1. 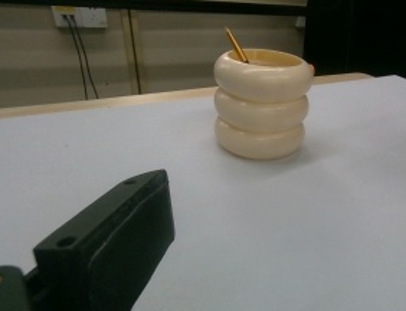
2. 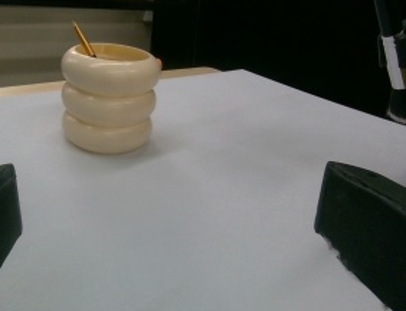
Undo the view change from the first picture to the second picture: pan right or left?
left

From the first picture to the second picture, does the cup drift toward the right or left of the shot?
left

